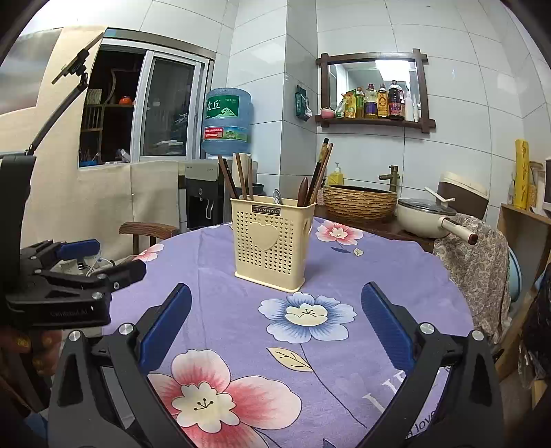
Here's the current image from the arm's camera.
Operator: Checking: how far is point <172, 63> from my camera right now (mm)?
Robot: 928 millimetres
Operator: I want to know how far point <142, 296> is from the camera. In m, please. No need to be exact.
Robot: 0.30 metres
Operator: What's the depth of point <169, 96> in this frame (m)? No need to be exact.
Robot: 1.04 metres
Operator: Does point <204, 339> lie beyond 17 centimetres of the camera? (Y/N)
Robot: Y
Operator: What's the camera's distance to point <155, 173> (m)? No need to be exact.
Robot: 1.02 metres
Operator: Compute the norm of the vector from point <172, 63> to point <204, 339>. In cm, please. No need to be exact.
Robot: 145 centimetres
